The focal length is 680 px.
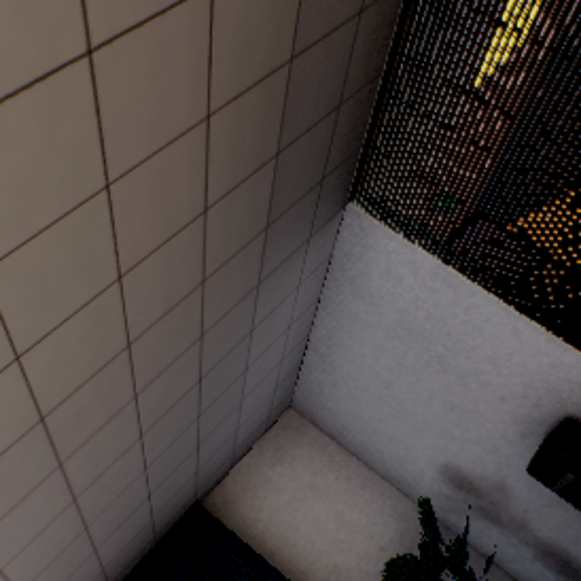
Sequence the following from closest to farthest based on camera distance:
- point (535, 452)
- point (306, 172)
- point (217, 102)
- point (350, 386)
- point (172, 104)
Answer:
point (172, 104), point (217, 102), point (306, 172), point (535, 452), point (350, 386)

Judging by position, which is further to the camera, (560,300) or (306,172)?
(560,300)

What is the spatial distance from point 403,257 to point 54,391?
2.48m

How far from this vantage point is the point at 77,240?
2.32 m

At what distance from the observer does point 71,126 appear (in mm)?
1987

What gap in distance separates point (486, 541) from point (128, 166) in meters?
5.06

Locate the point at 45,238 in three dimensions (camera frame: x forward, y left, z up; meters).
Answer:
(2.17, 0.78, 0.16)

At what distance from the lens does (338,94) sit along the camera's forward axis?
134 inches

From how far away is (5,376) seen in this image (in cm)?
241

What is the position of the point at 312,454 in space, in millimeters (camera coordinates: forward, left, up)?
(6507, -211, -1617)

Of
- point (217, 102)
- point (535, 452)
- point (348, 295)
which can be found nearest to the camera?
point (217, 102)

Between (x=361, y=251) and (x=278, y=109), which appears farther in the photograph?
(x=361, y=251)

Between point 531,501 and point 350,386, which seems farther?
point 350,386

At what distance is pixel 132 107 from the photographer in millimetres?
2165

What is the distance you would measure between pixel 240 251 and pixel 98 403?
1041 mm

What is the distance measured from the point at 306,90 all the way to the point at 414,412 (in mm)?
3158

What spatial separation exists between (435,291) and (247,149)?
6.49ft

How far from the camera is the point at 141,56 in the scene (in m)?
2.07

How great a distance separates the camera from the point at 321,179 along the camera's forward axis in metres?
3.86

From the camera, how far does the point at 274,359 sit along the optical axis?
5265 mm

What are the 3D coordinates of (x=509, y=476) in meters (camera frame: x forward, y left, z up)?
(5.14, -1.68, -1.44)

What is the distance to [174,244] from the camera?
114 inches

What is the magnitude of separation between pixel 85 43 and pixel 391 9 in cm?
191
